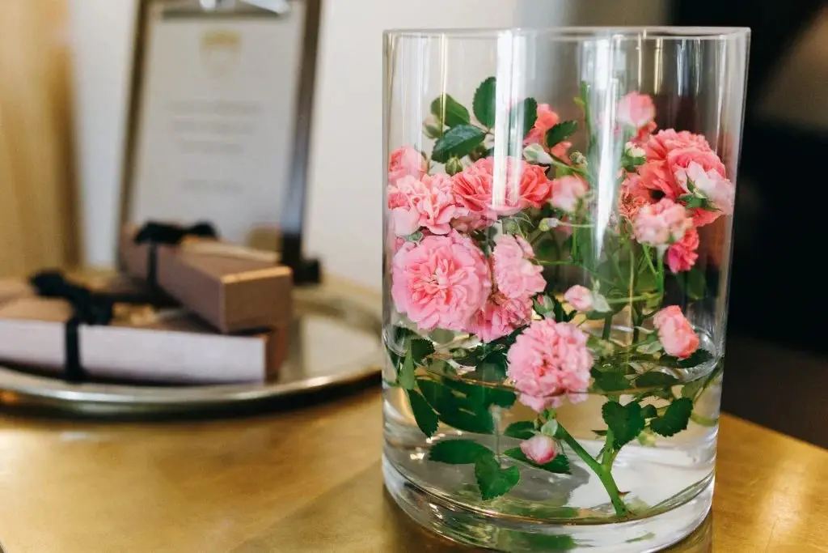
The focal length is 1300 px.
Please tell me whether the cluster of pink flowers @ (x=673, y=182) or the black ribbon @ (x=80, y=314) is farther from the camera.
The black ribbon
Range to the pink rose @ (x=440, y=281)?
53.1 centimetres
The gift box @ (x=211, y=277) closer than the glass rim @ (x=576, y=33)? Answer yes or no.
No
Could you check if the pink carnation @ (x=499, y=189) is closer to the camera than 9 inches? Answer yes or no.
No
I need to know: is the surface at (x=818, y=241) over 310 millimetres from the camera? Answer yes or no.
Yes
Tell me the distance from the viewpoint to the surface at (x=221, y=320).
72.8 centimetres
